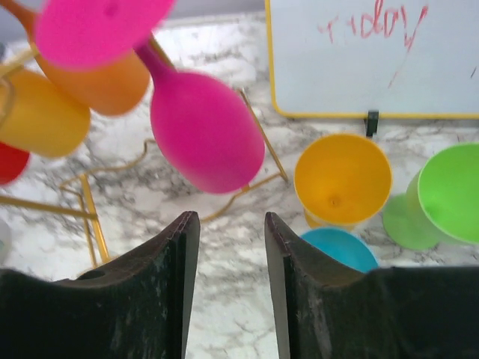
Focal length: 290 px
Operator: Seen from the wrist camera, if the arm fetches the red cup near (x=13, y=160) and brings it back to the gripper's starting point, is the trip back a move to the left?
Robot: no
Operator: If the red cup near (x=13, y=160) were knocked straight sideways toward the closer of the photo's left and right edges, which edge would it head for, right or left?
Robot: left
